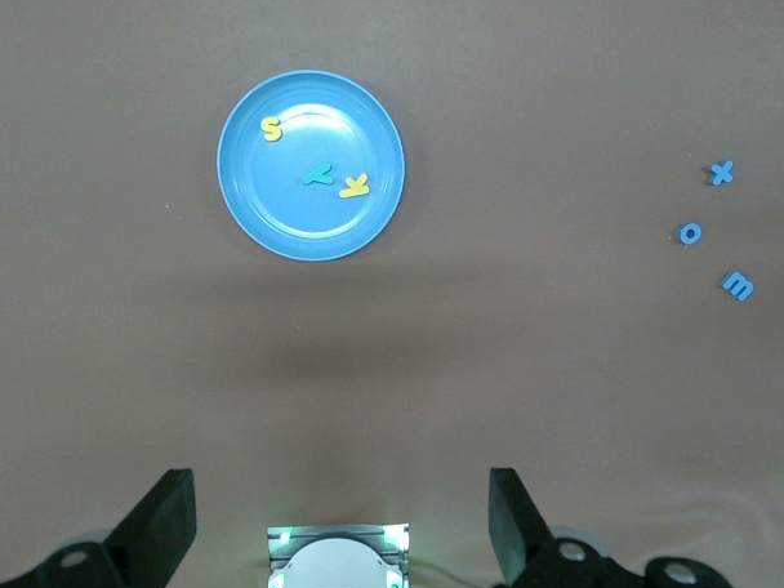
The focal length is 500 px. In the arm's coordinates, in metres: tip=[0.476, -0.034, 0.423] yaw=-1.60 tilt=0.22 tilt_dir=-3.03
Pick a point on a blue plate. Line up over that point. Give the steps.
Blue plate: at (310, 156)
Where the gripper would land: (354, 234)
Error right in the image ~ -0.045 m
Error up in the image ~ 0.085 m
Image right, in the arm's axes = (cos(yaw), sin(yaw)) = (cos(-1.60), sin(-1.60)) = (-0.029, -1.000)
Image up, in the arm's axes = (-sin(yaw), cos(yaw)) = (1.000, -0.029)
Move = error right * image right + error up * image up = -0.045 * (-0.029, -1.000) + 0.085 * (1.000, -0.029) = (0.086, 0.043) m
Target = tip + move = (0.476, -0.034) + (0.086, 0.043) = (0.562, 0.009) m
Length of the move = sqrt(0.086**2 + 0.043**2) = 0.096 m
Lined up already (within 0.02 m)? 0.096 >= 0.02, so no
